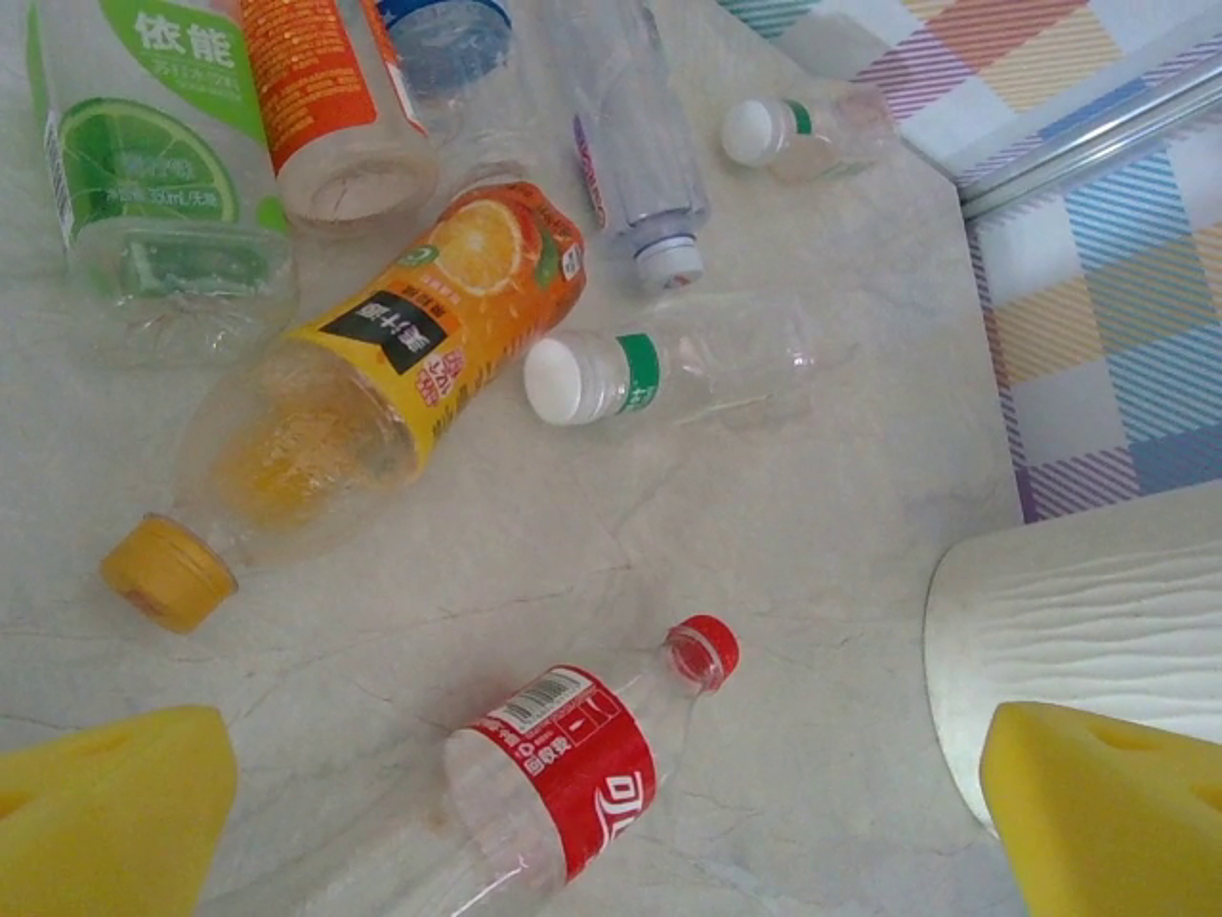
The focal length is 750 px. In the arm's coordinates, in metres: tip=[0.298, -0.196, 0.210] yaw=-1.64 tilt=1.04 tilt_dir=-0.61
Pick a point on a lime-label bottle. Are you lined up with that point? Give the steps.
Lime-label bottle: pixel (155, 161)
Where the gripper would land, going straight down: (197, 752)
Gap right in the picture ≈ -0.054 m
Gap up in the picture ≈ 0.153 m
Picture right, in the arm's axes = (cos(yaw), sin(yaw)) = (cos(-1.64), sin(-1.64)) = (-0.069, -0.998)
Picture up, in the arm's axes = (-sin(yaw), cos(yaw)) = (0.998, -0.069)
Move = gap right × picture right + gap up × picture up = -0.054 × (-0.069, -0.998) + 0.153 × (0.998, -0.069) = (0.156, 0.043) m
Target = tip + move = (0.298, -0.196) + (0.156, 0.043) = (0.454, -0.153) m
Length of the move = √(0.156² + 0.043²) = 0.162 m
Lined up (within 0.02 m)? 0.162 ≥ 0.02, so no
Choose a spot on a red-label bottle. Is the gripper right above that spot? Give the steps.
Red-label bottle: pixel (556, 774)
Where the gripper would land, going straight down: (197, 752)
Gap right in the picture ≈ 0.090 m
Gap up in the picture ≈ -0.007 m
Picture right, in the arm's axes = (cos(yaw), sin(yaw)) = (cos(-1.64), sin(-1.64)) = (-0.069, -0.998)
Picture up, in the arm's axes = (-sin(yaw), cos(yaw)) = (0.998, -0.069)
Move = gap right × picture right + gap up × picture up = 0.090 × (-0.069, -0.998) + (-0.007) × (0.998, -0.069) = (-0.013, -0.089) m
Target = tip + move = (0.298, -0.196) + (-0.013, -0.089) = (0.285, -0.285) m
Length of the move = √((-0.013)² + (-0.089)²) = 0.090 m
Lined up (within 0.02 m)? 0.090 ≥ 0.02, so no
